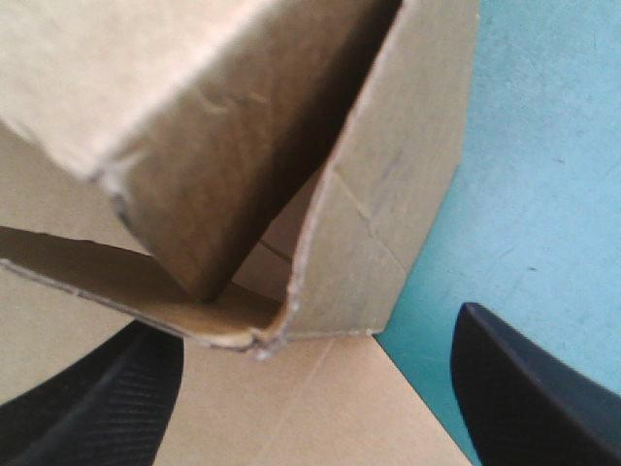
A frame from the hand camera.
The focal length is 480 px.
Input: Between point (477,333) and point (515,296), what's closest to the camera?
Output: point (477,333)
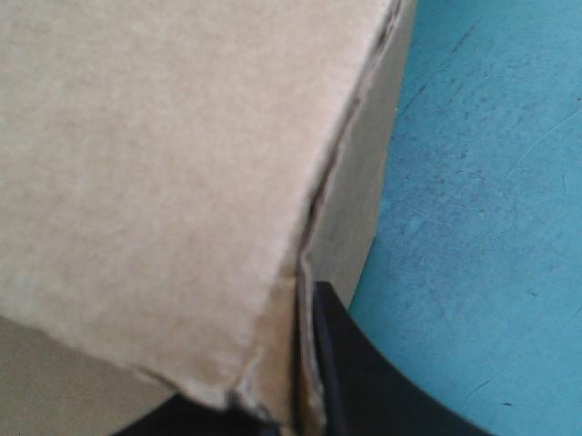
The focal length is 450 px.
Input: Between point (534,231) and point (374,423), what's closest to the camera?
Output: point (374,423)
